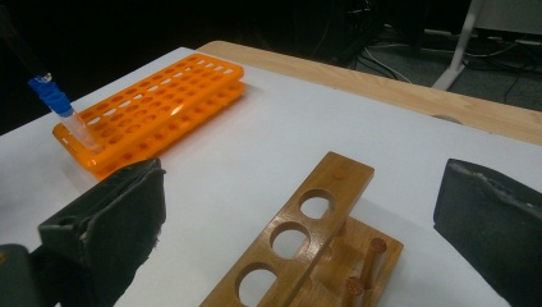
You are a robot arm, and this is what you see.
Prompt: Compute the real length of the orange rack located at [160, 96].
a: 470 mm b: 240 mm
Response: b: 240 mm

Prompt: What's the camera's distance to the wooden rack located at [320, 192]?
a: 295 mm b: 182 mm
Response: b: 182 mm

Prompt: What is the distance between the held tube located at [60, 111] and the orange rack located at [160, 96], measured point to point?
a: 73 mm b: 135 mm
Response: b: 135 mm

